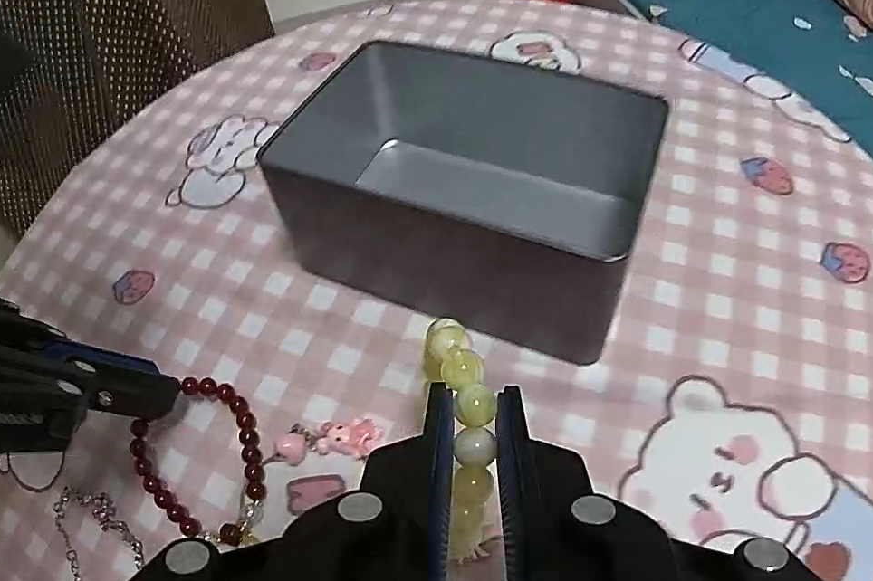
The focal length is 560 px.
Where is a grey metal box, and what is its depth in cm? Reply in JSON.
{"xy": [438, 181], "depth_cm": 28.2}
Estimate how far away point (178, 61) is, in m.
0.61
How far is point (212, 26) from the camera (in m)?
0.74
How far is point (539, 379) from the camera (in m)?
0.21
